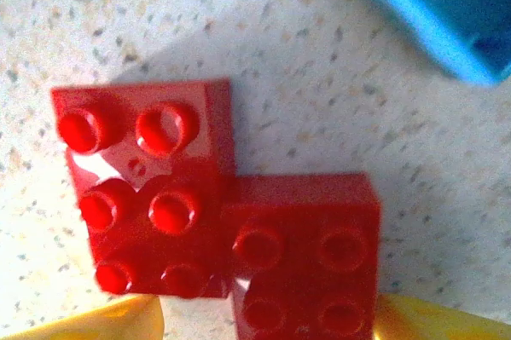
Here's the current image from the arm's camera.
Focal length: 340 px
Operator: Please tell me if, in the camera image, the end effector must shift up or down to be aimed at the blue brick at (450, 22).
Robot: Up.
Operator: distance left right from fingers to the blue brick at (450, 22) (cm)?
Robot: Right 2.6 centimeters.
